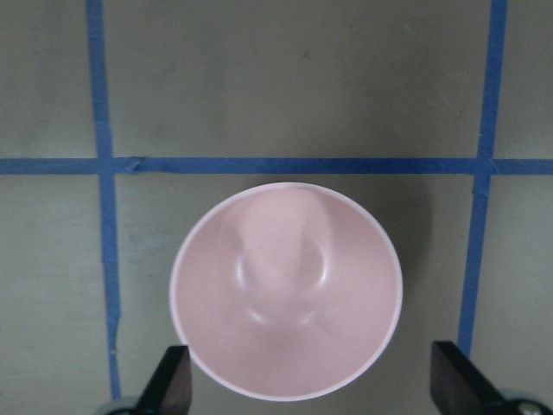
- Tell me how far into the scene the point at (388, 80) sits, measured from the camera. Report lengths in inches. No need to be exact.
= 9
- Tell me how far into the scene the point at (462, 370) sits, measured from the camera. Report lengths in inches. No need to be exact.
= 5
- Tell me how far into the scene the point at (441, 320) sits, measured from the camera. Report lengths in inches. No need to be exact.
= 11
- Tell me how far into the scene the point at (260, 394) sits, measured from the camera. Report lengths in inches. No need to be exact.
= 9
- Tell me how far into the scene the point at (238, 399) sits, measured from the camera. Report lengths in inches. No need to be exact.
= 11
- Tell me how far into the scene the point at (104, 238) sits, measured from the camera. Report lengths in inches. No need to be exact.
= 10
